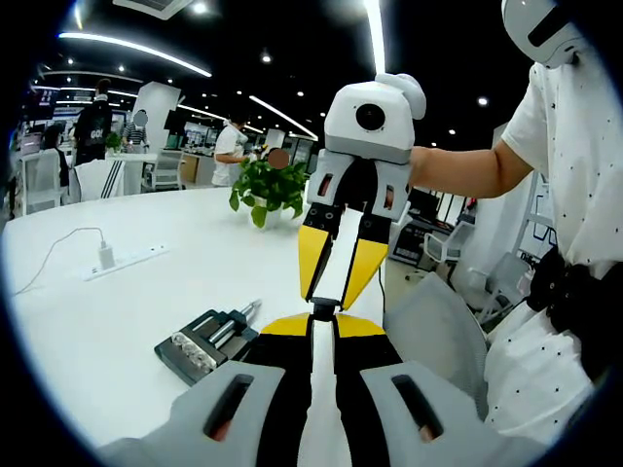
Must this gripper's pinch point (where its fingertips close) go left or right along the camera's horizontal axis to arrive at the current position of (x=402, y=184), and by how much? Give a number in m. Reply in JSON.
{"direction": "right", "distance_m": 0.066}

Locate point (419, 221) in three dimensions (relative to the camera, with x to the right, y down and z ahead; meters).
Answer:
(1.469, -0.072, 2.768)

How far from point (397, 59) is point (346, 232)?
9.207 ft

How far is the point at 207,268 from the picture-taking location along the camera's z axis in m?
0.459

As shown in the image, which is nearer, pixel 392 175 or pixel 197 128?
pixel 392 175

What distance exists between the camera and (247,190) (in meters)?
0.773

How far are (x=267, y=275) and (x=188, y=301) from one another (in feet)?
0.740

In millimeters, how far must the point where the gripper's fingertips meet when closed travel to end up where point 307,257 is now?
44

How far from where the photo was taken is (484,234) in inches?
73.92

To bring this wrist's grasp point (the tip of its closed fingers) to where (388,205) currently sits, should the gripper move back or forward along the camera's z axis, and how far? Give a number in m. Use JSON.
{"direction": "forward", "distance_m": 0.037}

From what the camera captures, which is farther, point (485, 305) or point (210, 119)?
point (210, 119)

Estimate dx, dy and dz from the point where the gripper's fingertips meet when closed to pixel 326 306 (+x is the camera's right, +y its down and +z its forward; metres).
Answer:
(0.001, -0.009, 0.004)

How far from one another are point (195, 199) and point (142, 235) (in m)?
0.529

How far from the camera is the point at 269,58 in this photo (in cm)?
283.2

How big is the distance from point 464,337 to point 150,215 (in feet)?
3.268

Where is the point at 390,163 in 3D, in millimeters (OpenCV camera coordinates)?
(64, -55, 168)

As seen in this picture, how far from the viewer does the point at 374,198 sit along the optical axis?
0.156 m

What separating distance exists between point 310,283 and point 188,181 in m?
5.132

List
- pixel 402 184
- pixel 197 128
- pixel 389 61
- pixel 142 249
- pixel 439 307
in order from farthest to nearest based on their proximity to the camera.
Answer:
pixel 197 128 → pixel 389 61 → pixel 142 249 → pixel 439 307 → pixel 402 184

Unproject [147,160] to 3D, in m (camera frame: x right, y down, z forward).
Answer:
(-2.860, -1.104, 2.409)

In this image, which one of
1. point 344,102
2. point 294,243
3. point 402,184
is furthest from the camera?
point 294,243

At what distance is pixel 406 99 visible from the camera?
139 mm

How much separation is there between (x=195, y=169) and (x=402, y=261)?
15.570 ft

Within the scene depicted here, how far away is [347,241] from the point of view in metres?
0.970

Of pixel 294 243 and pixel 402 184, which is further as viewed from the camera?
pixel 294 243

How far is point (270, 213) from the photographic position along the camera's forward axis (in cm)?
82.0

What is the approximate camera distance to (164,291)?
0.321m
